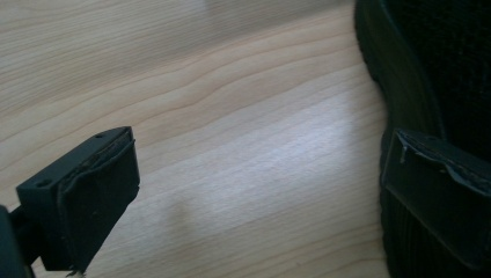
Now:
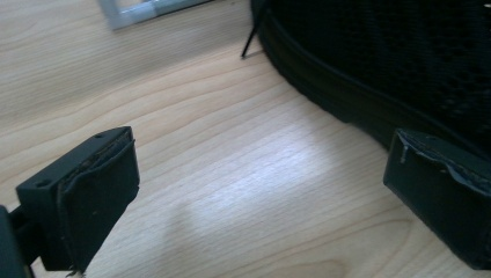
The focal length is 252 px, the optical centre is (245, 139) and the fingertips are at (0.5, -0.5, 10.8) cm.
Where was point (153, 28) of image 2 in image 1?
out of view
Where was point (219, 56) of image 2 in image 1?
[319, 20]
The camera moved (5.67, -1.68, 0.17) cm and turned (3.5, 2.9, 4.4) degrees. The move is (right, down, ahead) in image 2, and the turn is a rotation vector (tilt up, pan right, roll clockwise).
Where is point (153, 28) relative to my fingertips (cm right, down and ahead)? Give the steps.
Match in image 1: out of view, so can't triangulate
Estimated depth ≈ 19.0 cm
Right of the camera = (x − centre x) × depth / focal length = (153 − 245) × 19.0 / 252 = -6.9 cm
Down from the camera = (y − centre y) × depth / focal length = (28 − 139) × 19.0 / 252 = -8.4 cm
Offset = (right, down, depth) − fingertips = (-6.9, -8.4, 19.0) − (0.5, -0.5, 10.8) = (-7.4, -7.9, 8.2) cm
Between the fingers? no
